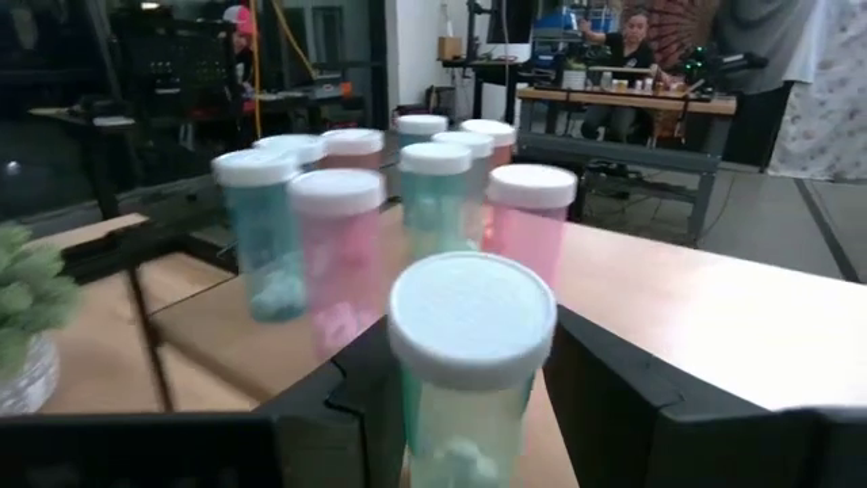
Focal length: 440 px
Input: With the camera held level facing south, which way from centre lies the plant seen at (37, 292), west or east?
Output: east
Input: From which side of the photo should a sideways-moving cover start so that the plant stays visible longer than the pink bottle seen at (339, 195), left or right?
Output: right
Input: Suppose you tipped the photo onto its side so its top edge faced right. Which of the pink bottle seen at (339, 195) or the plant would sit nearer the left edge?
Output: the plant
